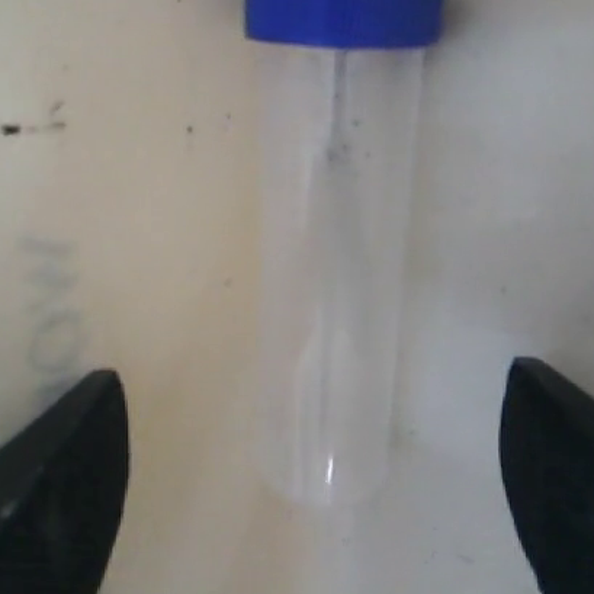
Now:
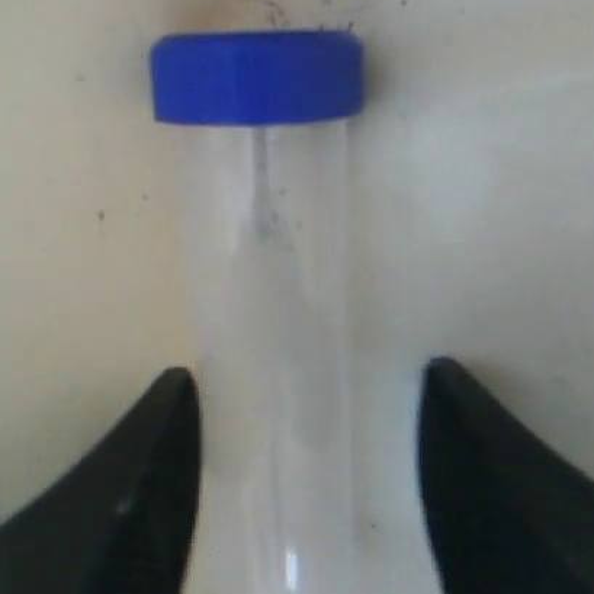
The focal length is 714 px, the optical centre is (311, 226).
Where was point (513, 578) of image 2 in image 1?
on the gripper
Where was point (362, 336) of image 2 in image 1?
[412, 270]
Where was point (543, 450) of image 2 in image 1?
on the gripper
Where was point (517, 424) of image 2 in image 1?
on the gripper
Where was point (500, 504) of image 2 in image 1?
on the gripper
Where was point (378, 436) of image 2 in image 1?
[423, 358]
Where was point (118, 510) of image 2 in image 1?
on the gripper
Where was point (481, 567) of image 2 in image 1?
on the gripper
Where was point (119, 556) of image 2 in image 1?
on the gripper
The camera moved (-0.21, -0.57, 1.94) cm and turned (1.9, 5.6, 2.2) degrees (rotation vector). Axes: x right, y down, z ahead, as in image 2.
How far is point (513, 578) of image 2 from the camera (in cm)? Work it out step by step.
Same point in image 1: it moves with the camera, so can't triangulate
Depth ≈ 7.5 cm
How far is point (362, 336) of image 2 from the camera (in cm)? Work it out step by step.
Same point in image 1: (412, 270)
Lens distortion: small
Corrected for the turn = (412, 270) rotated by (-1.9, -5.6, -2.2) degrees = (344, 291)
Disparity in y = 291 - 336 = -45 px
Pixels from centre = 291 - 226 = 65 px
Depth = (focal length · move down - pixels from centre · move ahead) / disparity = (714 · (-0.57) - 65 · 1.94) / (-45) = (-406.98 - 126.1) / (-45) = -533.08 / (-45) = 11.8 cm
